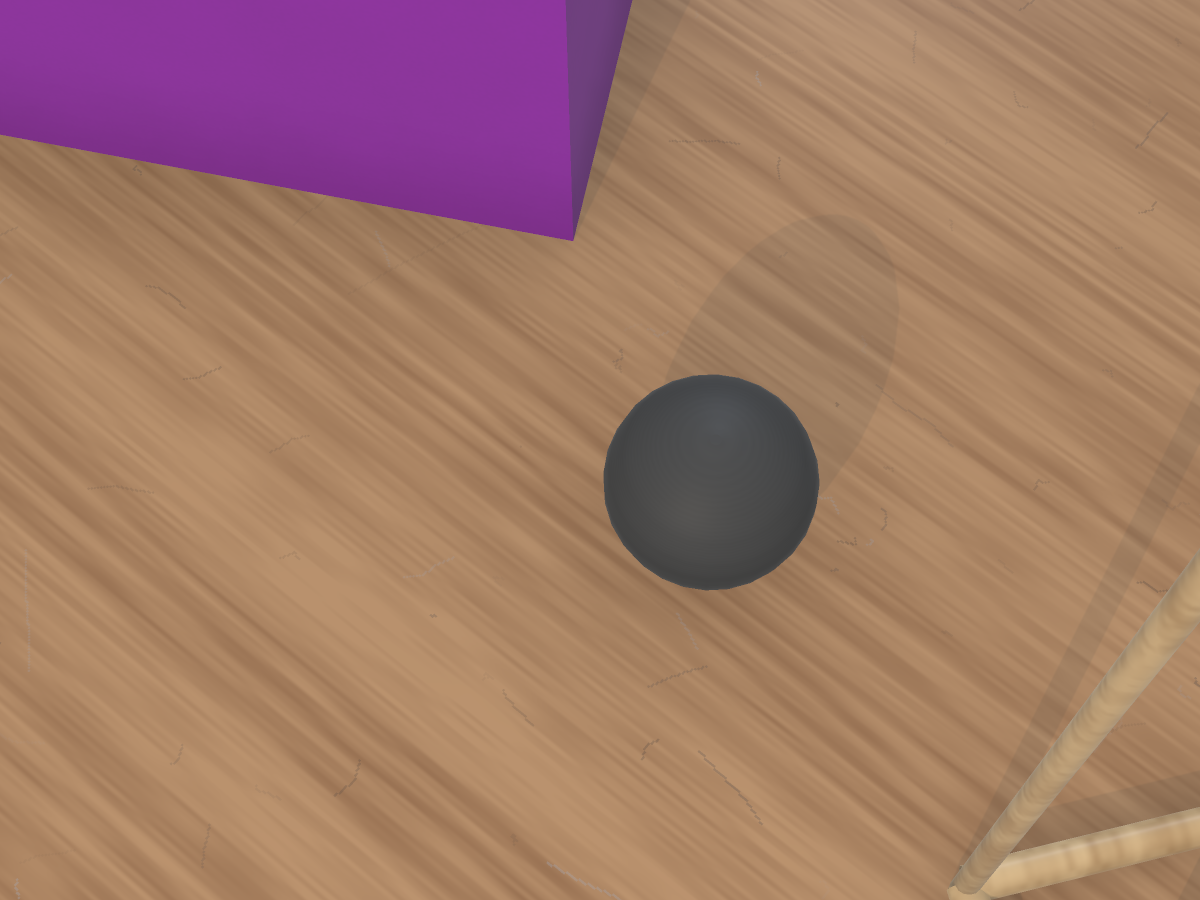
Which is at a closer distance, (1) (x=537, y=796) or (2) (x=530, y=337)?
(1) (x=537, y=796)

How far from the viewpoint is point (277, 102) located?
40.8cm

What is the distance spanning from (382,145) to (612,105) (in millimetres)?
57

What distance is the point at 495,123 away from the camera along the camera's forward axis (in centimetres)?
39.8

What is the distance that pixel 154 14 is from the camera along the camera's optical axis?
1.274 feet

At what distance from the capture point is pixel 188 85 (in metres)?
0.41

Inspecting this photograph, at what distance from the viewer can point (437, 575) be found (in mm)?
407

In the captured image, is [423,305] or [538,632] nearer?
[538,632]

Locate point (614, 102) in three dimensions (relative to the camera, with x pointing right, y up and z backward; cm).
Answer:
(0.3, 7.3, -44.7)

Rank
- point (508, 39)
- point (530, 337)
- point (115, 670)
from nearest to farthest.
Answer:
point (508, 39) < point (115, 670) < point (530, 337)

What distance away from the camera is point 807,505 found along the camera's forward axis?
383mm

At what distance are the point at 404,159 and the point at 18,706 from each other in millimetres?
128

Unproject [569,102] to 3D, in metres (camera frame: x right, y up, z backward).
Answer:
(-0.006, 0.063, -0.387)

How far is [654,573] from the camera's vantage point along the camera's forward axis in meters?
0.39

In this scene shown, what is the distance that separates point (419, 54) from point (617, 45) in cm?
7.5

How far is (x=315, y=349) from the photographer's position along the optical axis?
0.42 metres

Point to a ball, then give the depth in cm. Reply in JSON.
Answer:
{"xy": [711, 482], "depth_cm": 37.3}
